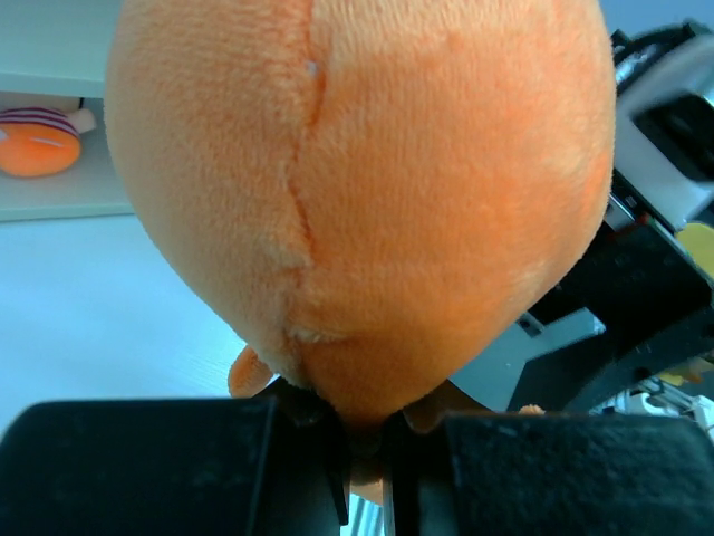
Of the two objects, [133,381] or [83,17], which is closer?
[83,17]

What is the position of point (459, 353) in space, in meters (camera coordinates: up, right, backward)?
(-0.015, 0.017, -0.077)

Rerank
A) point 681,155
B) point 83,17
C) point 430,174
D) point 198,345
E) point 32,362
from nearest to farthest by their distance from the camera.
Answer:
1. point 430,174
2. point 681,155
3. point 83,17
4. point 32,362
5. point 198,345

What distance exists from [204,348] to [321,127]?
0.55 meters

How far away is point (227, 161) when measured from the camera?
6.5 cm

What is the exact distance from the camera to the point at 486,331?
0.08 m

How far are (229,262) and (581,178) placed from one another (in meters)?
0.06

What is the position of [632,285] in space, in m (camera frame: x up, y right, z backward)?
(-0.007, 0.122, -0.195)

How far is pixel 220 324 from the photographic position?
589 millimetres

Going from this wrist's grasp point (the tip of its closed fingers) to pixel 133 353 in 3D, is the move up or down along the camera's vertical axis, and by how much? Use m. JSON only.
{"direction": "down", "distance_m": 0.083}

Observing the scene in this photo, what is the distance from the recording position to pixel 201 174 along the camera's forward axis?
67mm

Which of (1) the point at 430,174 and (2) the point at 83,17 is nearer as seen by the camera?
(1) the point at 430,174

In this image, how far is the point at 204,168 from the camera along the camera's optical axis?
0.217 ft

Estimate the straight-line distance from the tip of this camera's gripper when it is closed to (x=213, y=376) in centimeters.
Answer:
46.0

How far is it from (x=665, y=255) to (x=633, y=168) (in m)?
0.04

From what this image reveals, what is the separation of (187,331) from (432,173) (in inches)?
22.14

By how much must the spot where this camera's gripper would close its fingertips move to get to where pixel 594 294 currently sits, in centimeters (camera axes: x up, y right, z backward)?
(0.7, 10.8, -5.6)

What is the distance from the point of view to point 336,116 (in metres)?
0.06

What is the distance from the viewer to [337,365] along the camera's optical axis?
0.07 m

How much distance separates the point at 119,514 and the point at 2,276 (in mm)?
613

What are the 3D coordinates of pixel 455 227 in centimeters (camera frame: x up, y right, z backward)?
(0.6, 1.4, -6.6)

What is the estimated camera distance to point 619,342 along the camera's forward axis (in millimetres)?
206

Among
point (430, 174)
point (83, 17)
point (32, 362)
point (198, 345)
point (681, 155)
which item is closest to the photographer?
point (430, 174)

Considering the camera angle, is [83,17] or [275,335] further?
[83,17]

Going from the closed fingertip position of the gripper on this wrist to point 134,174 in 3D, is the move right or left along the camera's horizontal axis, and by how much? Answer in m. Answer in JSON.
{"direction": "left", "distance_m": 0.040}

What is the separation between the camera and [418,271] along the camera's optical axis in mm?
68
